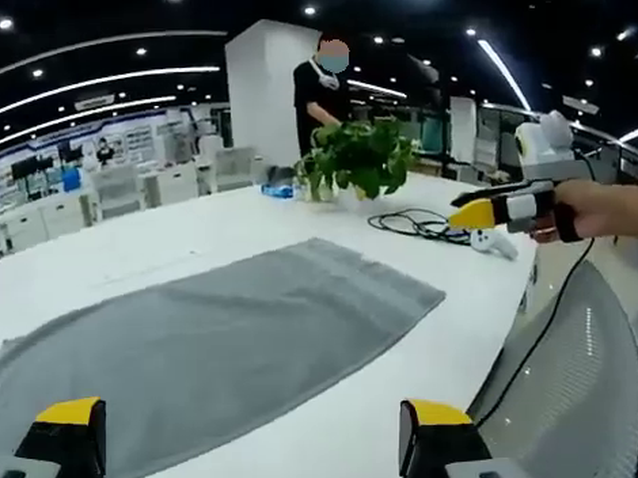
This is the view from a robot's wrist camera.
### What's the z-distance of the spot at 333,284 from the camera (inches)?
19.0in.

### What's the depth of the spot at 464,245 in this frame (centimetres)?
67.8cm.

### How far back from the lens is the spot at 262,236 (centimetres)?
69.4cm.

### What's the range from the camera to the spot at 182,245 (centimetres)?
64.8cm.

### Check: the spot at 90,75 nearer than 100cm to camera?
No.

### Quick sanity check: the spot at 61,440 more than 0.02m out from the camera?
Yes.

